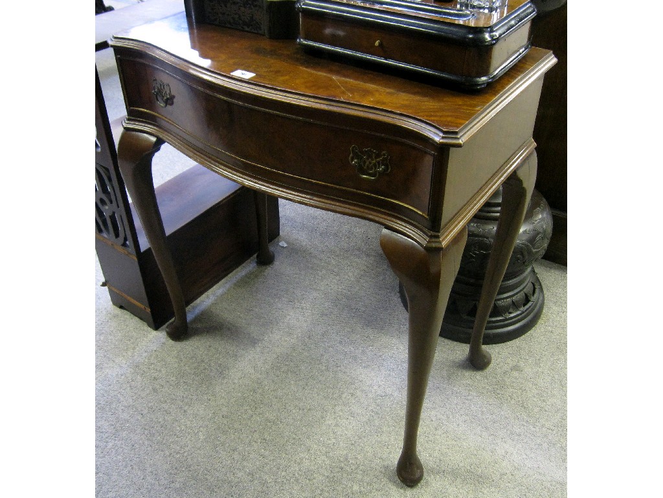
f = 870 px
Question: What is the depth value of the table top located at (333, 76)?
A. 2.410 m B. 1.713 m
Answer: B

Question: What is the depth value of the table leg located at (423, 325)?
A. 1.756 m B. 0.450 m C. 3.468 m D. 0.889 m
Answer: A

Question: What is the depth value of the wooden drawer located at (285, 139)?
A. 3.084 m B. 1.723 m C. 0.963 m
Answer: B

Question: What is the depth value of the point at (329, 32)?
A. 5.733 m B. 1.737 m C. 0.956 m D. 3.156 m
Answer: B

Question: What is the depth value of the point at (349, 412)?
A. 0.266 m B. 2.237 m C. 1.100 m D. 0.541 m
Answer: B

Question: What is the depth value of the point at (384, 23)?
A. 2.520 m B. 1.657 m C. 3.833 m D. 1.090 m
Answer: B

